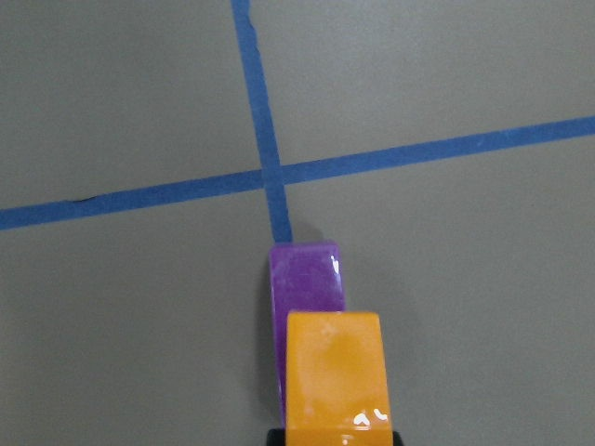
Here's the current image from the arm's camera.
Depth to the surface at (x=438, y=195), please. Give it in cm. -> 22.2
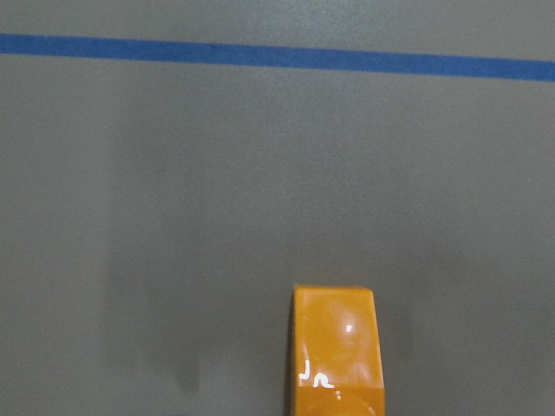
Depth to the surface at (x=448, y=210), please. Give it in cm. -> 18.3
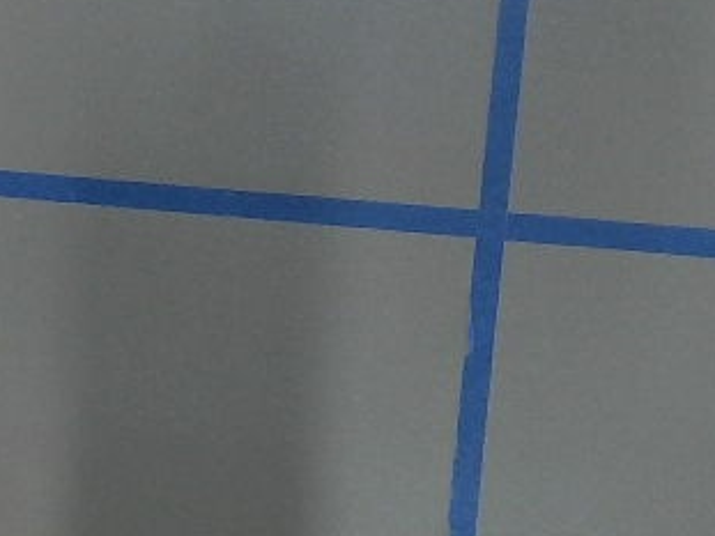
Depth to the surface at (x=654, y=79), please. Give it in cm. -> 38.1
